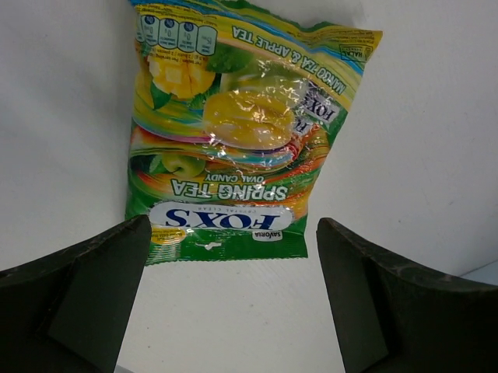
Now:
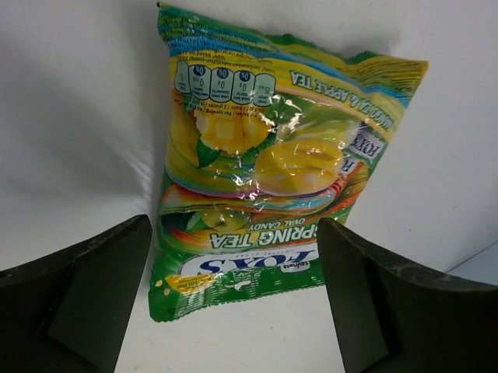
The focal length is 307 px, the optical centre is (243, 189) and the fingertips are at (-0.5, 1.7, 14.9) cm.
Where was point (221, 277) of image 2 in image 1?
[192, 234]
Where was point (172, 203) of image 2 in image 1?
[137, 146]
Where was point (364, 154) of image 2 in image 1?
[318, 117]
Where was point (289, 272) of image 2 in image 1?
[262, 241]
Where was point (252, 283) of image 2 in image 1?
[223, 245]
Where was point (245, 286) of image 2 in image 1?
[216, 247]
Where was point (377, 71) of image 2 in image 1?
[327, 36]
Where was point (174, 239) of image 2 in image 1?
[140, 182]
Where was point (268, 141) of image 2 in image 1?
[213, 88]
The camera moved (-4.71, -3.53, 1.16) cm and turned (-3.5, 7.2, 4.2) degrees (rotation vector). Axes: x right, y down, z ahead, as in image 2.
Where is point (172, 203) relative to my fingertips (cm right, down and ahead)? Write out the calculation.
Match in image 1: (137, 146)
Lens distortion: small
With the camera's turn undone = (137, 146) rotated by (3.5, -7.2, -4.2) degrees = (86, 134)
Parallax in x = 86 - 172 = -86 px
Pixels from centre = 86 - 243 = -157 px
Depth = (focal length · move right - pixels from centre · move ahead) / parallax = (307 · (-4.71) - (-157) · 1.16) / (-86) = (-1445.97 - (-182.12)) / (-86) = -1263.85 / (-86) = 14.7 cm
Right of the camera = (x - centre x) · depth / focal length = (172 - 243) · 14.7 / 307 = -3.4 cm
Down from the camera = (y - centre y) · depth / focal length = (203 - 189) · 14.7 / 307 = 0.7 cm
Offset = (right, down, depth) - fingertips = (-3.4, 0.7, 14.7) - (-0.5, 1.7, 14.9) = (-2.9, -1.0, -0.2) cm
Would the fingertips close on that exact spot? maybe
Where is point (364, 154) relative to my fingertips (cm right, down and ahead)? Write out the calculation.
Match in image 1: (318, 117)
Lens distortion: small
With the camera's turn undone = (318, 117) rotated by (3.5, -7.2, -4.2) degrees = (273, 95)
Parallax in x = 273 - 364 = -91 px
Pixels from centre = 273 - 243 = 30 px
Depth = (focal length · move right - pixels from centre · move ahead) / parallax = (307 · (-4.71) - 30 · 1.16) / (-91) = (-1445.97 - 34.8) / (-91) = -1480.77 / (-91) = 16.3 cm
Right of the camera = (x - centre x) · depth / focal length = (364 - 243) · 16.3 / 307 = 6.4 cm
Down from the camera = (y - centre y) · depth / focal length = (154 - 189) · 16.3 / 307 = -1.9 cm
Offset = (right, down, depth) - fingertips = (6.4, -1.9, 16.3) - (-0.5, 1.7, 14.9) = (6.9, -3.6, 1.4) cm
Would the fingertips close on that exact spot? no
